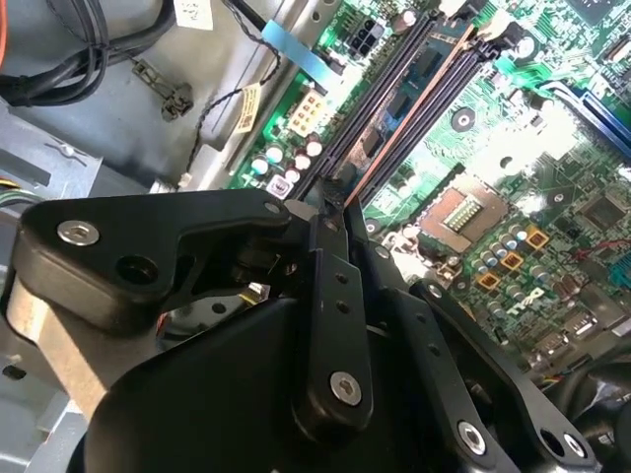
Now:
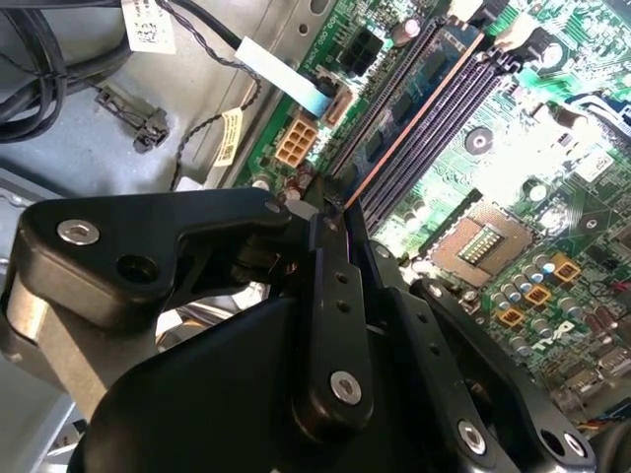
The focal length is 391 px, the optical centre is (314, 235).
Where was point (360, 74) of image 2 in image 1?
[364, 56]
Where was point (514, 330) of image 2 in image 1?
[491, 295]
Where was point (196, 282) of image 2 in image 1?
on the gripper
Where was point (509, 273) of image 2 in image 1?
[487, 241]
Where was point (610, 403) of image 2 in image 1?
[572, 360]
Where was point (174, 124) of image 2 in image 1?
[198, 96]
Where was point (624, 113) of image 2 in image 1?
[584, 99]
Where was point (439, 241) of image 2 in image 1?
[427, 209]
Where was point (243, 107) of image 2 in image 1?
[261, 82]
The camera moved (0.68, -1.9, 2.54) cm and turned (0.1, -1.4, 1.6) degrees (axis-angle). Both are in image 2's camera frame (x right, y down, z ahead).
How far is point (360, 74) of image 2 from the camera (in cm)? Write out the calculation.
Same point in image 1: (364, 56)
Lens distortion: small
Corrected for the turn = (364, 56) rotated by (-0.1, 1.4, -1.6) degrees = (369, 55)
Parallax in y = 55 − 74 = -19 px
Pixels from centre = 55 − 235 = -180 px
Depth = (focal length × move down − pixels from centre × move ahead) / parallax = (391 × (-1.9) − (-180) × 2.54) / (-19) = (-742.9 − (-457.2)) / (-19) = -285.7 / (-19) = 15.0 cm
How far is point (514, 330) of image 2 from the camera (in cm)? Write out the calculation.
Same point in image 1: (491, 295)
Lens distortion: small
Corrected for the turn = (491, 295) rotated by (-0.1, 1.4, -1.6) degrees = (504, 291)
Parallax in y = 291 − 330 = -39 px
Pixels from centre = 291 − 235 = 56 px
Depth = (focal length × move down − pixels from centre × move ahead) / parallax = (391 × (-1.9) − 56 × 2.54) / (-39) = (-742.9 − 142.24) / (-39) = -885.14 / (-39) = 22.7 cm
